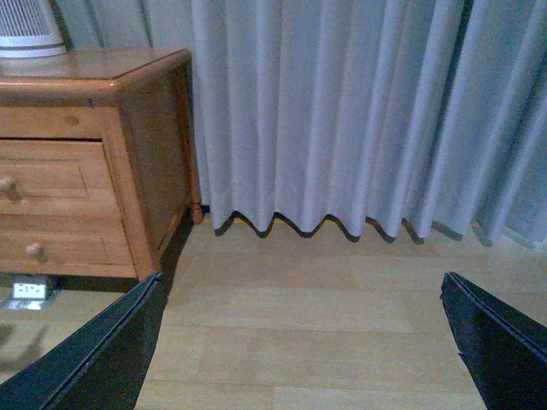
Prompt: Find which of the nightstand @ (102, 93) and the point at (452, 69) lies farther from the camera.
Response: the point at (452, 69)

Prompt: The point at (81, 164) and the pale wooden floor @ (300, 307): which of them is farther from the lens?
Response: the pale wooden floor @ (300, 307)

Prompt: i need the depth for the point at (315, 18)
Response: 28.8 in

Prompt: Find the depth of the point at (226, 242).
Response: 39.5 in

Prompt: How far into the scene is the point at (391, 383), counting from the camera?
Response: 25.0 in

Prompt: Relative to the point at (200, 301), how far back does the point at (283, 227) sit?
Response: 10.5 in

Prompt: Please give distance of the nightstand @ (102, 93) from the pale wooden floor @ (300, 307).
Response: 23.3 in

